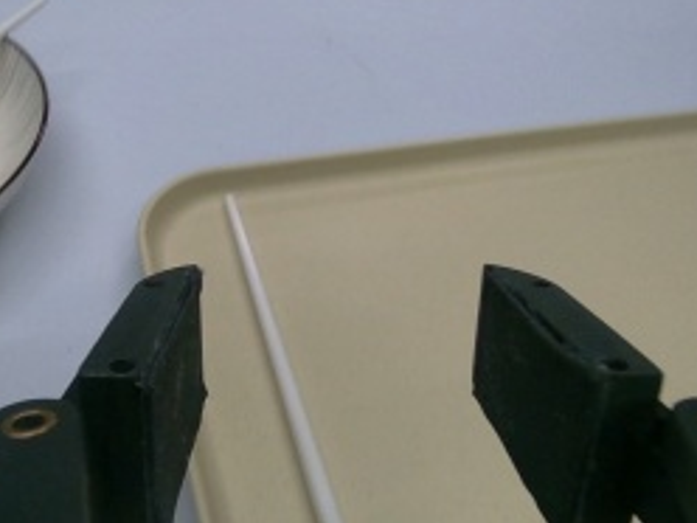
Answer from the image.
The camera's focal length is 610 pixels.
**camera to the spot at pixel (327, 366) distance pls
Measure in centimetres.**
Approximately 19.6 cm

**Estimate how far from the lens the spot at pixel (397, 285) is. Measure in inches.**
Approximately 8.9 in

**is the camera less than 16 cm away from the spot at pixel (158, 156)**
No

